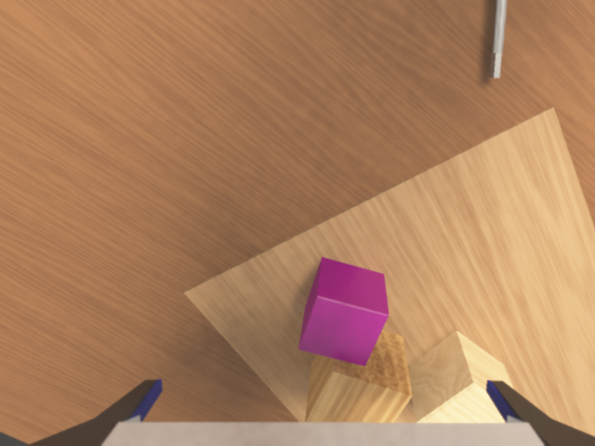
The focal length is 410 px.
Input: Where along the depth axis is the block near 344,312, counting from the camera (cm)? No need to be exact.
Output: Its depth is about 20 cm.
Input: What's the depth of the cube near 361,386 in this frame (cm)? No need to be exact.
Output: It's about 21 cm away.
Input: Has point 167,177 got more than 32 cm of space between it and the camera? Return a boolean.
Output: false
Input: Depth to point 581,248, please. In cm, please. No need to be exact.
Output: About 20 cm.
